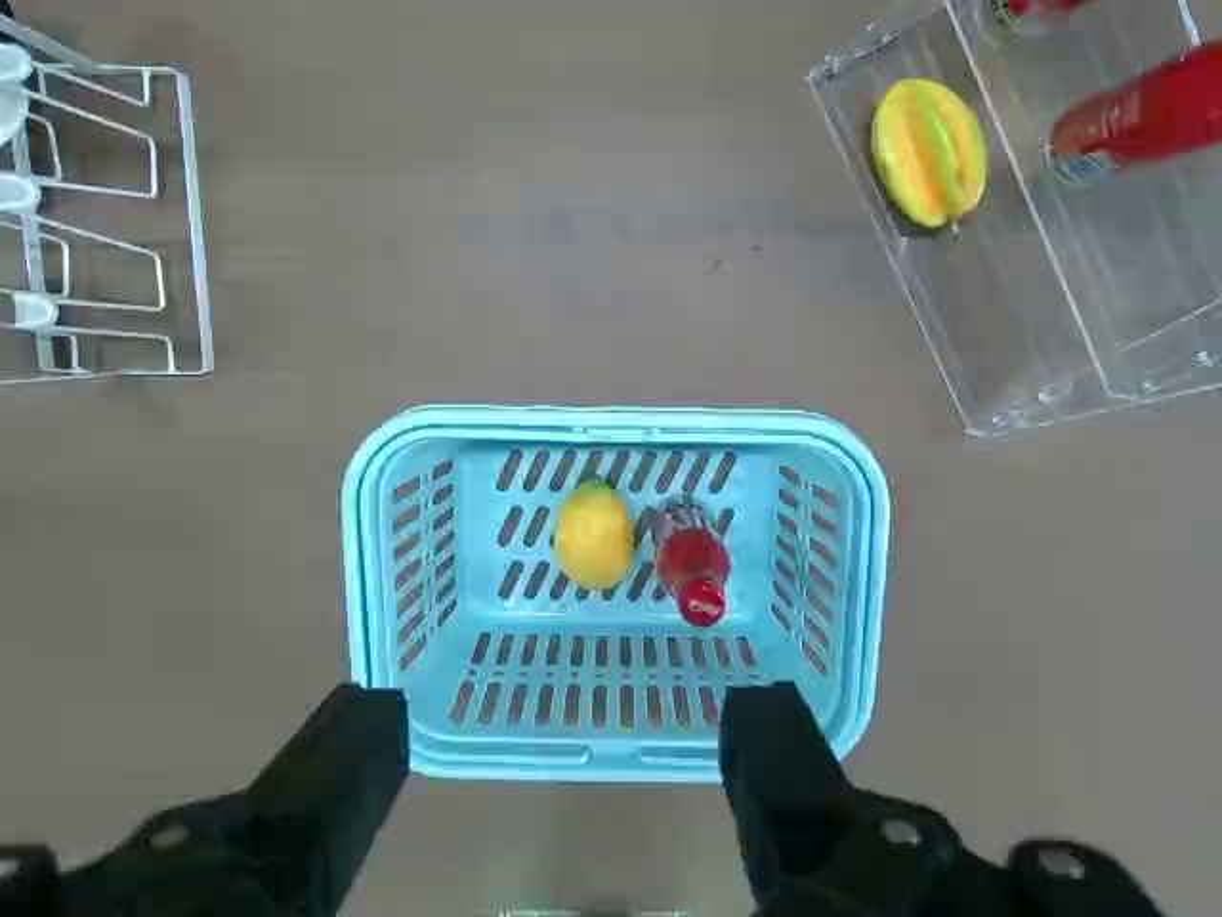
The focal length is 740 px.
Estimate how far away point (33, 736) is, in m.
0.654
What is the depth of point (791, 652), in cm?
55.2
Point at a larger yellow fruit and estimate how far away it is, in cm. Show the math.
Position in the image: (927, 149)
Opposite edges: (927, 79), (927, 228)
Span in pixels = 228 - 79 = 149 px
Actual span: about 10.0 cm
Distance = focal length * actual span / span in pixels = 740 * 10.0 / 149 = 49.7 cm
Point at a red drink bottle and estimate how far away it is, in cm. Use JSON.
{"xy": [692, 564], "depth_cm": 46.4}
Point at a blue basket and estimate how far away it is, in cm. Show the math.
Position in the image: (613, 425)
Opposite edges: (344, 594), (884, 594)
Span in pixels = 884 - 344 = 540 px
Actual span: about 32.3 cm
Distance = focal length * actual span / span in pixels = 740 * 32.3 / 540 = 44.3 cm
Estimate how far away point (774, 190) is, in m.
0.568
